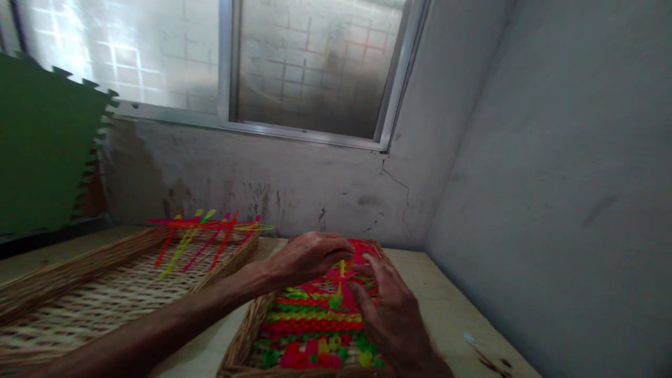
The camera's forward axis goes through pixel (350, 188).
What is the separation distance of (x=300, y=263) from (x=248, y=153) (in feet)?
2.00

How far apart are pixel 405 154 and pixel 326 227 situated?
1.751 ft

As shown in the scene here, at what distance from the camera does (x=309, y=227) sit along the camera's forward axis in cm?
72.3

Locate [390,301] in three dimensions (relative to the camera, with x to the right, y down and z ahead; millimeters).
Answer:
(43, 160, 175)

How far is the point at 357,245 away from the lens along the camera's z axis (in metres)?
0.56

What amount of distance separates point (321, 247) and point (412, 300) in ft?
0.42

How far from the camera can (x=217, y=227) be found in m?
0.52

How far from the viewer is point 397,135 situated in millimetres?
642

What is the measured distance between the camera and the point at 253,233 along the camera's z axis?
55.5 cm

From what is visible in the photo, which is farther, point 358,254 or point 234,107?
point 234,107

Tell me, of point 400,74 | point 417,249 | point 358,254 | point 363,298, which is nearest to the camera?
point 363,298

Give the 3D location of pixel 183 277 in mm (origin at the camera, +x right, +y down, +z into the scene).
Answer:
(-428, 306, 421)

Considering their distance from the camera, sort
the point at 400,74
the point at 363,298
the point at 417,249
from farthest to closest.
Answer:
the point at 417,249 → the point at 400,74 → the point at 363,298

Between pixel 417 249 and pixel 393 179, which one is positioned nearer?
pixel 393 179

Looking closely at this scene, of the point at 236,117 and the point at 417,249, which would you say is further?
the point at 417,249

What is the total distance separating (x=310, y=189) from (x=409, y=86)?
0.65m

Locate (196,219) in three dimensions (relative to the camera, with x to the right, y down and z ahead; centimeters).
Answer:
(-51.8, 13.8, 55.4)

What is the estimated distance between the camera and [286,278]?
0.18 m

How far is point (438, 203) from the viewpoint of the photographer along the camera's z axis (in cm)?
73.8

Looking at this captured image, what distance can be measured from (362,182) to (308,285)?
0.48 m

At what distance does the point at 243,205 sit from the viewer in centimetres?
67.1

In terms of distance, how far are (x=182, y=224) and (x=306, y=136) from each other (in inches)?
22.95

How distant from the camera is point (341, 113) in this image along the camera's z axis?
0.71m
